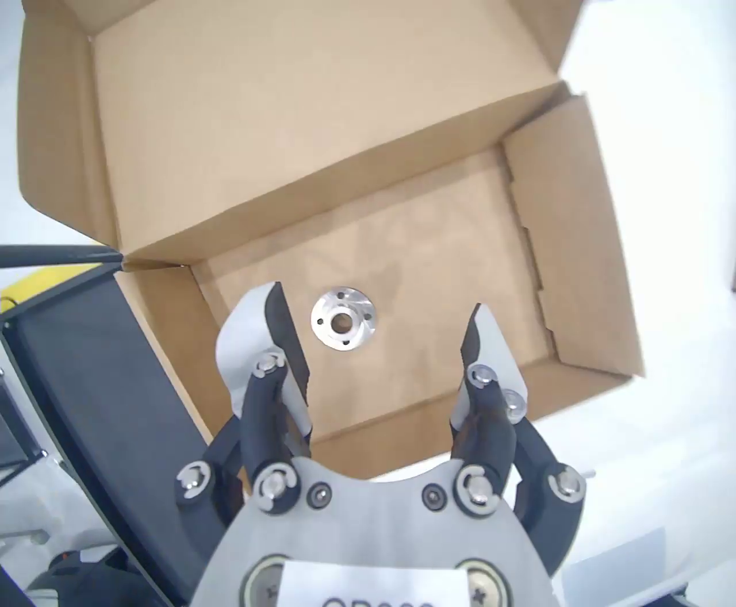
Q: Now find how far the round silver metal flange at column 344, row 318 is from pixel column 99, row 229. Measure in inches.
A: 7.1 inches.
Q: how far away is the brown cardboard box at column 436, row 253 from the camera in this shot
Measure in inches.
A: 9.4 inches.
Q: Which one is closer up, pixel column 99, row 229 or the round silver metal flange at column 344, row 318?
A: Pixel column 99, row 229.
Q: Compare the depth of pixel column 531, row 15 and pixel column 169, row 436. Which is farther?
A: Pixel column 169, row 436.
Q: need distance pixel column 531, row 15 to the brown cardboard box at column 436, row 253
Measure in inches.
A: 6.6 inches.
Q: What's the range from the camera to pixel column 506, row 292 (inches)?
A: 9.7 inches.
